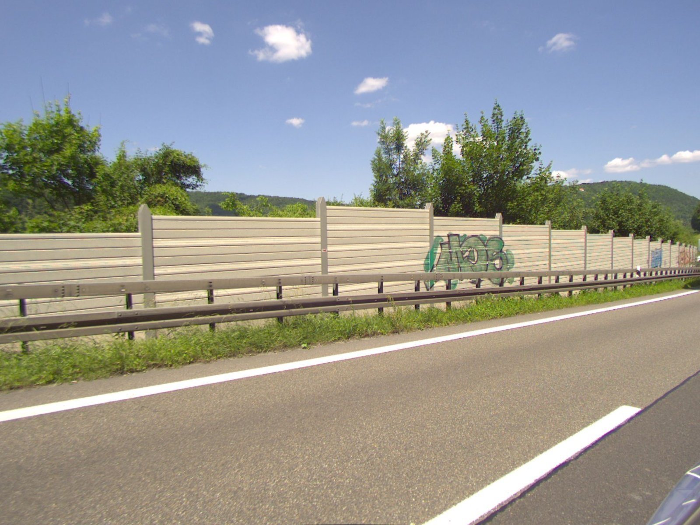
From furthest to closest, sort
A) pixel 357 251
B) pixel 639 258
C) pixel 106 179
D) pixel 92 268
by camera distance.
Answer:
pixel 639 258 → pixel 106 179 → pixel 357 251 → pixel 92 268

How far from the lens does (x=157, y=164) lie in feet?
46.4

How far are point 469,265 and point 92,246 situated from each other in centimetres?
1090

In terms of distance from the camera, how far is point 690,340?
805 centimetres

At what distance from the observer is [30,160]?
12.1 meters

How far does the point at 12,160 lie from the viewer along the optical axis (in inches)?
484

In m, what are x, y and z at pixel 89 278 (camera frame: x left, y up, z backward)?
(4.47, -0.26, -7.46)

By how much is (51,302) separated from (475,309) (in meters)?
9.13

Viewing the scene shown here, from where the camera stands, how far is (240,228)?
916 cm

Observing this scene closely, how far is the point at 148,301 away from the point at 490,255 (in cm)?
1129

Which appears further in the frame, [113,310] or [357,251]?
[357,251]

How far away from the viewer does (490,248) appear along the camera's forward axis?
598 inches

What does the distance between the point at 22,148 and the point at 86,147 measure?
186 centimetres

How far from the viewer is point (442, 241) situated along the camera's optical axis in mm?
13386

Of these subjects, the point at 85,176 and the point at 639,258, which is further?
the point at 639,258

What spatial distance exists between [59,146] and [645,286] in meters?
24.8

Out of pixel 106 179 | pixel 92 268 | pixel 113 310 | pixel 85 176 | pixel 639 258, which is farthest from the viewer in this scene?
pixel 639 258

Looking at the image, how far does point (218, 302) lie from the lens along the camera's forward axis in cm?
721

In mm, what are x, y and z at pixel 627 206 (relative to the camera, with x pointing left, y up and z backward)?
(-23038, 4483, -35962)

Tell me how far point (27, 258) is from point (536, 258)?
53.8ft

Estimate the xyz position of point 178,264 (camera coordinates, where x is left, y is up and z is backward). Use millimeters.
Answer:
(3302, -28, -8366)

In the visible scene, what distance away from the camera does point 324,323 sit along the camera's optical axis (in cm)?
831
